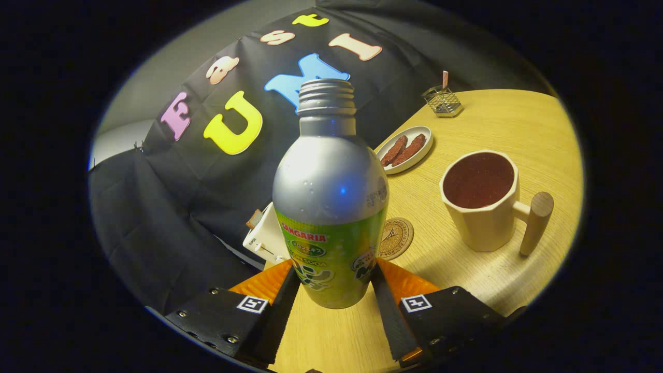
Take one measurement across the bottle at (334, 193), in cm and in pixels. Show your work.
True span ≈ 6.0 cm
Endpoints: (273, 181), (387, 204)
Span in pixels = √((387 − 273)² + (204 − 181)²) = 116 px
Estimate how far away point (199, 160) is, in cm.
61.5
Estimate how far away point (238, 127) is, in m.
0.61
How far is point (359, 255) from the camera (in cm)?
9.1
